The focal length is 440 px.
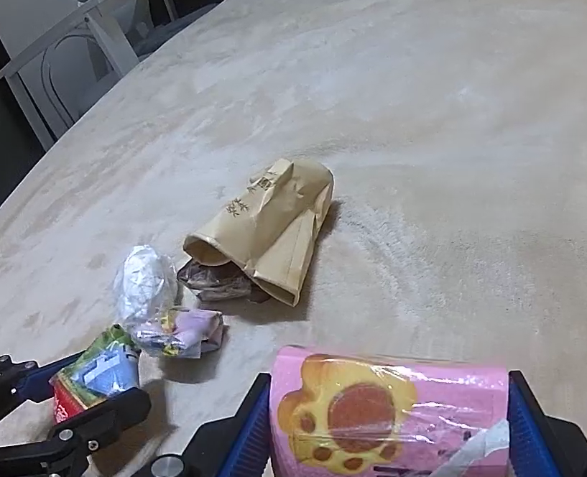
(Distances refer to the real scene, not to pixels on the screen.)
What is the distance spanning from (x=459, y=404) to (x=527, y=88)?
31.1cm

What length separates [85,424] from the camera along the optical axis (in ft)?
0.570

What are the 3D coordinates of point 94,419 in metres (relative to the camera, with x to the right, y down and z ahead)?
(-0.097, 0.079, 0.178)

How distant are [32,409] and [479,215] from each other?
336 millimetres

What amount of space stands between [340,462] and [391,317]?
0.121m

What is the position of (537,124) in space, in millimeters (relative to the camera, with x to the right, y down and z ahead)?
(169, -85, 273)

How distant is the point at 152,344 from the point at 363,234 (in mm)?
143

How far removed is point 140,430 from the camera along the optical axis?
0.225 metres

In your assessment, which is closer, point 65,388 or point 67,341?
point 65,388

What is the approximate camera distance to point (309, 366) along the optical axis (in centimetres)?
11.1

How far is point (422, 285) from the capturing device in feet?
0.721

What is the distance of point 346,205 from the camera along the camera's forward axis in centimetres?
28.9

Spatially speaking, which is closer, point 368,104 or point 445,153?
point 445,153

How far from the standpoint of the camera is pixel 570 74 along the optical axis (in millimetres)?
308

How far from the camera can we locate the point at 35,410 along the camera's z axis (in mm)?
268

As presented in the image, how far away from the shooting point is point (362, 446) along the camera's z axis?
0.326 feet

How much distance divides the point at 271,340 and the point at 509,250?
0.450ft

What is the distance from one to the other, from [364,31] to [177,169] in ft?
1.016

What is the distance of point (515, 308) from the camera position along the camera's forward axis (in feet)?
0.615

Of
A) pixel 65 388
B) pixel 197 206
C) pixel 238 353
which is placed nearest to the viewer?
pixel 65 388

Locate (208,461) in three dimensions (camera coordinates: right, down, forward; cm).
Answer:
(-1.8, 4.3, 7.8)

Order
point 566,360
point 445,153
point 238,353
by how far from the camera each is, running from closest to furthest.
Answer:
point 566,360, point 238,353, point 445,153

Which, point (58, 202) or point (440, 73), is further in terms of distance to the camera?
point (58, 202)
